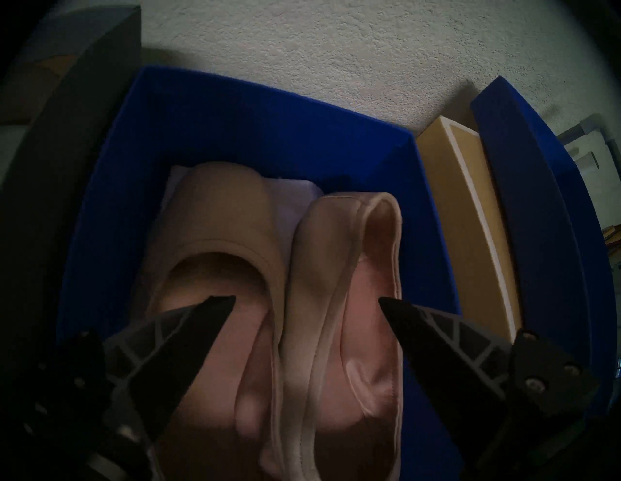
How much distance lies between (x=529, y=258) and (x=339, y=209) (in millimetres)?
111

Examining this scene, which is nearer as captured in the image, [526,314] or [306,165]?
[526,314]

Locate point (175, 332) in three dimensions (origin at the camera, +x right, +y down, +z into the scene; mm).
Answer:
(-45, 31, 74)

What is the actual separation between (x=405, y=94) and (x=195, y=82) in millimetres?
185

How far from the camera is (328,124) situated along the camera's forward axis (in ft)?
0.470

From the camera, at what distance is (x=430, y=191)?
0.462ft

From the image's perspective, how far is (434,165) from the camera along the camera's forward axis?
0.152 m

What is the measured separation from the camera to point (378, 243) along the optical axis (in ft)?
0.487

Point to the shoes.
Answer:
(302, 302)

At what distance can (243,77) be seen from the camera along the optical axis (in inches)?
7.22

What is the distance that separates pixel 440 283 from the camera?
5.04 inches

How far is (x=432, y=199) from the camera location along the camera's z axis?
139mm

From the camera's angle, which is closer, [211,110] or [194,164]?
[211,110]

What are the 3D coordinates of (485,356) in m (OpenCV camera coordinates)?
(0.051, 0.034, 0.059)

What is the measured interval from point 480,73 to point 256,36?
19.2 cm

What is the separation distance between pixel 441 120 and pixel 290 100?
103mm

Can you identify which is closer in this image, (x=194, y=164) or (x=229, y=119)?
(x=229, y=119)

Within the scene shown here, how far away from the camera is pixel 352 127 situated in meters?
0.147
